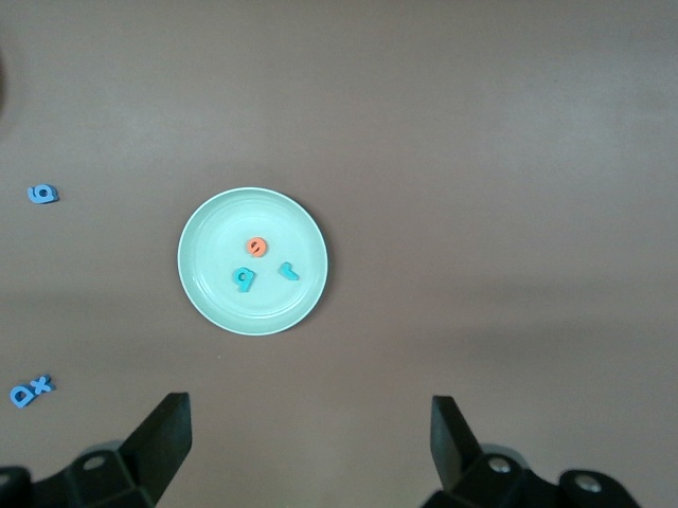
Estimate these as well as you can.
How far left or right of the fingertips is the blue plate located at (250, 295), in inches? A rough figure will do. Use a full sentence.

Compared with the fingertips, the blue plate located at (250, 295) sits off to the side by 4 in to the left.

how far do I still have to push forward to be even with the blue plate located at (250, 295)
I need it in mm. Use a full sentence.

The fingertips would draw even with the blue plate located at (250, 295) after a forward move of 403 mm.

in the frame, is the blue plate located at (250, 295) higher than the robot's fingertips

Yes.

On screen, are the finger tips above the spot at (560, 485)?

Yes.

